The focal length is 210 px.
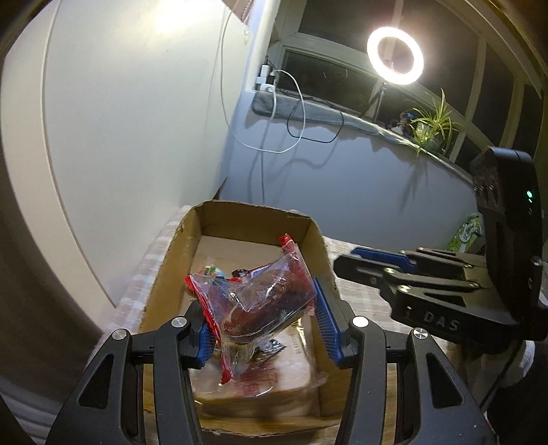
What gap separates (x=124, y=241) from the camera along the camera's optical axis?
21.4 cm

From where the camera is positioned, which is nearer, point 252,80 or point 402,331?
point 402,331

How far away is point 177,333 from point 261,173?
0.714m

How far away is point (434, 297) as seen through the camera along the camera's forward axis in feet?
0.269

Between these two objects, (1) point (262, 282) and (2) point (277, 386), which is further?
(2) point (277, 386)

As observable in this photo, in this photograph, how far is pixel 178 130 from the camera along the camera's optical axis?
28.4 cm

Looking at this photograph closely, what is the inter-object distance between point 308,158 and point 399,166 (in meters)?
0.354

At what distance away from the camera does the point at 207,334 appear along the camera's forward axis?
0.076 m

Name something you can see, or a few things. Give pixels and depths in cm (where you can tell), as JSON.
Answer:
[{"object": "open cardboard box", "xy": [312, 232], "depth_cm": 28.8}, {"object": "plant", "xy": [432, 122], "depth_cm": 55.8}, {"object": "flat wrapped pack", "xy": [260, 383], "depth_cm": 13.1}, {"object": "ring light", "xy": [396, 56]}, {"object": "dark brown snack", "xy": [253, 304]}]

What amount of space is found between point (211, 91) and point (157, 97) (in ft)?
0.649

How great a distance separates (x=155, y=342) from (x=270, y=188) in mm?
739

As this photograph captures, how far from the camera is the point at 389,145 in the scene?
618mm

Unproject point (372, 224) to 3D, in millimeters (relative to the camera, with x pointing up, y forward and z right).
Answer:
(15, 815, 430)

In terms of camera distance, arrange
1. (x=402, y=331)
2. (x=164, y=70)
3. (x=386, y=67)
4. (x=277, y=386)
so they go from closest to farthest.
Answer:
(x=277, y=386), (x=164, y=70), (x=402, y=331), (x=386, y=67)

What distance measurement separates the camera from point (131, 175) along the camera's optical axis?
0.200 metres

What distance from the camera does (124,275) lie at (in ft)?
0.719

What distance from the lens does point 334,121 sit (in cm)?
59.6

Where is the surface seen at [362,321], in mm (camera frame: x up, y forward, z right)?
(-39, 74, 38)
